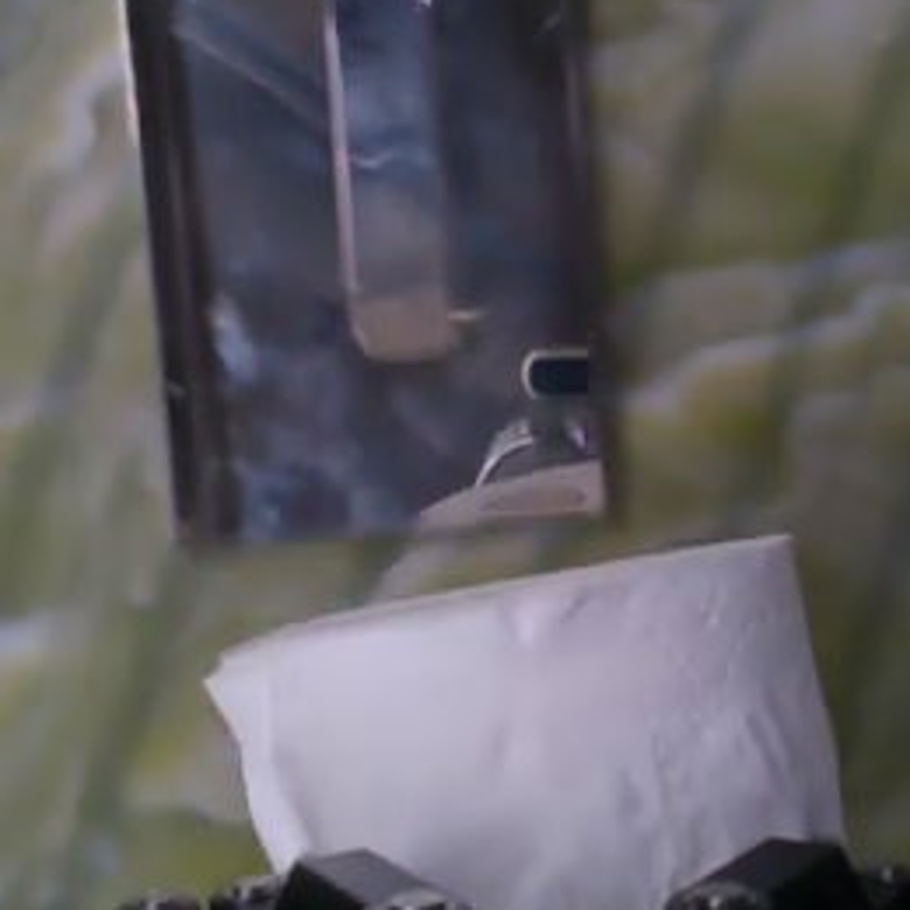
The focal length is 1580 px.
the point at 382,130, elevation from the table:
84 mm.
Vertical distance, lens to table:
376 mm.
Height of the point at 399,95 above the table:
85 mm.
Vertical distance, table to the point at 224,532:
0 mm.
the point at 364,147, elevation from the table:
83 mm.
